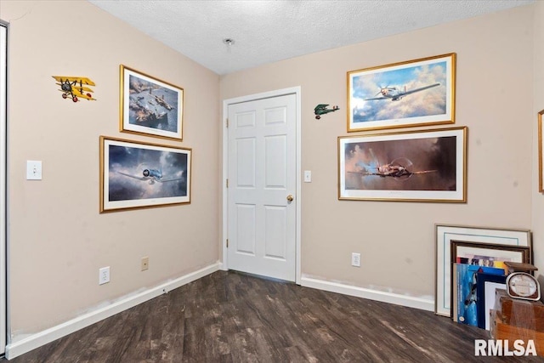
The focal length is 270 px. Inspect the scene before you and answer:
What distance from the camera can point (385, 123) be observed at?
2574 millimetres

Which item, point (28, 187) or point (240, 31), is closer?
point (28, 187)

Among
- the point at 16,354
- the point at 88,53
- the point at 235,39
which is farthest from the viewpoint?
the point at 235,39

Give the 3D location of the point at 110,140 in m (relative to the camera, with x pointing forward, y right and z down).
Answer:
(2.28, -1.38, -0.35)

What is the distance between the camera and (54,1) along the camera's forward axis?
193 centimetres

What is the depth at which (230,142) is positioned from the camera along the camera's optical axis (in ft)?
11.2

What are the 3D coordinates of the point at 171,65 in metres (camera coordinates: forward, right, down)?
(2.82, -1.06, -1.23)

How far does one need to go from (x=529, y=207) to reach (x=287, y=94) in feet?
7.85

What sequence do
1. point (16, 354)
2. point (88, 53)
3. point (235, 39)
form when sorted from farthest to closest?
point (235, 39) → point (88, 53) → point (16, 354)

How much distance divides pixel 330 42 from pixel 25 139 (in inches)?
104

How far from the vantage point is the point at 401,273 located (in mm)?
2508

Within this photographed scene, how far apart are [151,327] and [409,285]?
7.37 ft

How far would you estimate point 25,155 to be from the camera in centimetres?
179

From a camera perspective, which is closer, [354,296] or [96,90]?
[96,90]

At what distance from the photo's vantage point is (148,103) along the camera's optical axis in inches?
102

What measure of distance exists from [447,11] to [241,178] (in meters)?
2.54

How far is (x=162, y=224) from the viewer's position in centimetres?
276

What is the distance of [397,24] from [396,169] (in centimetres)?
129

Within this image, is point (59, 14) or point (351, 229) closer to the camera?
point (59, 14)

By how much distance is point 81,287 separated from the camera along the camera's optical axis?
2.08 m

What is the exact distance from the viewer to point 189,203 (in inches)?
120

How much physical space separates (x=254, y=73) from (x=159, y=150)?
1.47 m

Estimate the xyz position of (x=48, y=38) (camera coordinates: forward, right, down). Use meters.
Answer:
(1.90, -1.59, -1.01)
